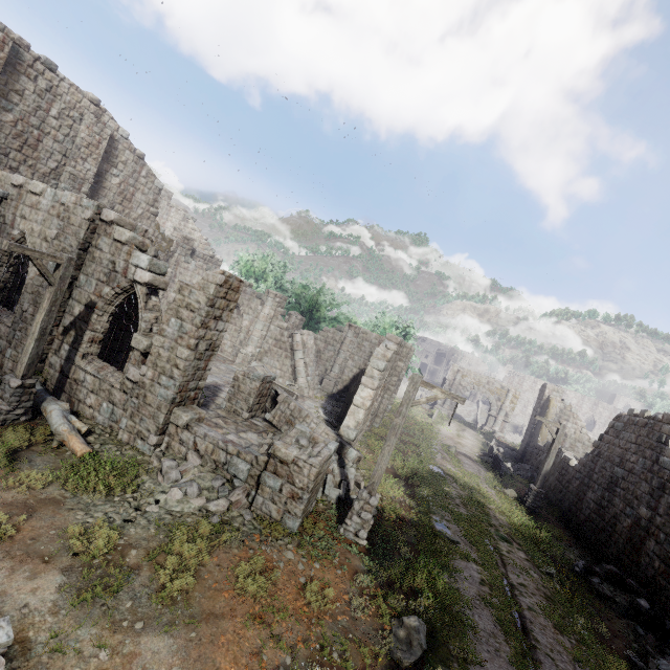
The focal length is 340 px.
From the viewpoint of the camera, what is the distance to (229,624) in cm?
555

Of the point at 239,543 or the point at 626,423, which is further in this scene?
the point at 626,423

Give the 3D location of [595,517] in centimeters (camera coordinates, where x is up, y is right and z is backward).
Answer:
(-860, 1224, -1577)

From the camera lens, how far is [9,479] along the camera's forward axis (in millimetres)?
7020

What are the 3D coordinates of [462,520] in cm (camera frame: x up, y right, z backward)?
(-706, 483, -1273)

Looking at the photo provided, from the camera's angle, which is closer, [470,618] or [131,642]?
[131,642]

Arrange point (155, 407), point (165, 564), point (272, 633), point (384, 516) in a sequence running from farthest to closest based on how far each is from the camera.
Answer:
point (384, 516)
point (155, 407)
point (165, 564)
point (272, 633)

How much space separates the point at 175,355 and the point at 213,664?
22.9 feet

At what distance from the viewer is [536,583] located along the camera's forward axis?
1034 centimetres

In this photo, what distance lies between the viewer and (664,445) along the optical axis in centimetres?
1334

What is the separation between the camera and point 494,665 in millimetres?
6680

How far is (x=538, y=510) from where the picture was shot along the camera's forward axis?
17.2 m

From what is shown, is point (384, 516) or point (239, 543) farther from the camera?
point (384, 516)

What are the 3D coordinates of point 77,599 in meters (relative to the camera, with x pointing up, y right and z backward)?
(-3.92, -3.81, -4.96)

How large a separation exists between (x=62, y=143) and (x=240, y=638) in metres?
23.7

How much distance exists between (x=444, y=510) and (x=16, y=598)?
1239 centimetres

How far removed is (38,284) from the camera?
11.2 m

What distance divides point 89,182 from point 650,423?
31.2m

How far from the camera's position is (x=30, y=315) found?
11.2 meters

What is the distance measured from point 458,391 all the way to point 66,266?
38116mm

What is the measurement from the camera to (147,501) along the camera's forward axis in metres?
7.64

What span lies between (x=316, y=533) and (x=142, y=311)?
828 centimetres

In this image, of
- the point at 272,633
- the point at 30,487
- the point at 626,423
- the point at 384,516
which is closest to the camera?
the point at 272,633
